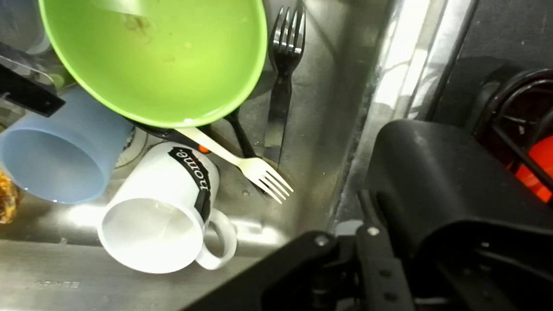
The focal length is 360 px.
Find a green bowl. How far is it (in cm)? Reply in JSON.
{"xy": [161, 59], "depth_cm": 29.8}
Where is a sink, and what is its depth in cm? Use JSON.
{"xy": [318, 152], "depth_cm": 35.5}
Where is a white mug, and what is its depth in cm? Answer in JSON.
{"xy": [158, 210], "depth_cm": 31.5}
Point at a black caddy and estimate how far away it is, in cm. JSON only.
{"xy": [449, 186], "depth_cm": 11.8}
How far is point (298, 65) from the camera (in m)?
0.340
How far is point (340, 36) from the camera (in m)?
0.307
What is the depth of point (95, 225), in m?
0.396
